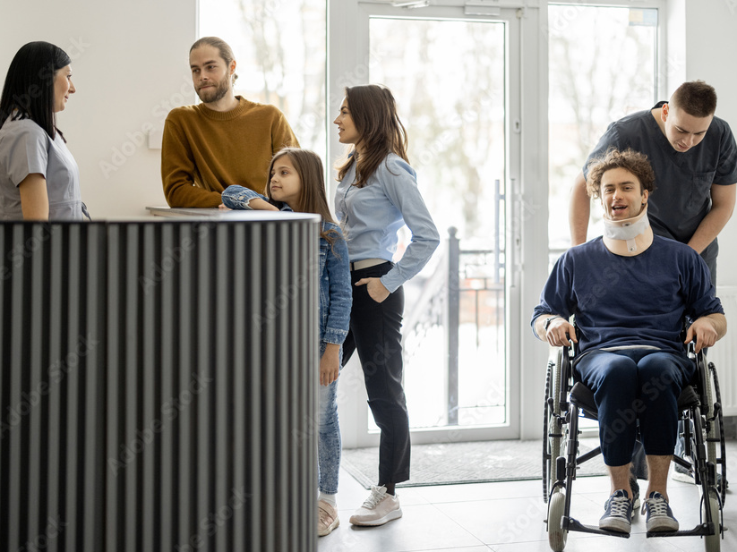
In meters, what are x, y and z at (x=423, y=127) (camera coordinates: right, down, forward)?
(0.25, -0.68, 3.74)

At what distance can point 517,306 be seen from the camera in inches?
150

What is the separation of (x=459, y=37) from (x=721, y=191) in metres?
1.46

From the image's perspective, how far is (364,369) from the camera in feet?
8.42

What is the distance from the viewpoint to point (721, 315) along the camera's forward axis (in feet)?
7.85

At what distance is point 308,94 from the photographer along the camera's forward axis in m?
3.58

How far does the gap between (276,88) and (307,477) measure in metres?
2.76

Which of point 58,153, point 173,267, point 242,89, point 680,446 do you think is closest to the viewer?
point 173,267

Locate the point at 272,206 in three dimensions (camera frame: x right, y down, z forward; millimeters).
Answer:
(-274, -200, 2355)

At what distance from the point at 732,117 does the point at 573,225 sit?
146 cm

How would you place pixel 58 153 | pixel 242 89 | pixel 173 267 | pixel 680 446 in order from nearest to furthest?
pixel 173 267 < pixel 58 153 < pixel 680 446 < pixel 242 89

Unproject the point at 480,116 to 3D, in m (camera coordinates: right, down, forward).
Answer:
(0.52, -0.74, 3.77)

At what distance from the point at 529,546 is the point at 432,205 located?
176cm

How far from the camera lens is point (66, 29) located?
10.3 feet

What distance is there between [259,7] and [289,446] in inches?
113

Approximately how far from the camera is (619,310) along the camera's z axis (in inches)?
96.0

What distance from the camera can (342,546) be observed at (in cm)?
244

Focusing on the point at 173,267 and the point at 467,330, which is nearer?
the point at 173,267

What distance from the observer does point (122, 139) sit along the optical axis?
319 cm

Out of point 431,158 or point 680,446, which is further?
point 431,158

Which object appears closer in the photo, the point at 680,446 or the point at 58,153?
the point at 58,153

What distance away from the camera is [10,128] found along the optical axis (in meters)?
2.07

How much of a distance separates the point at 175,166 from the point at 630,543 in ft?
5.99
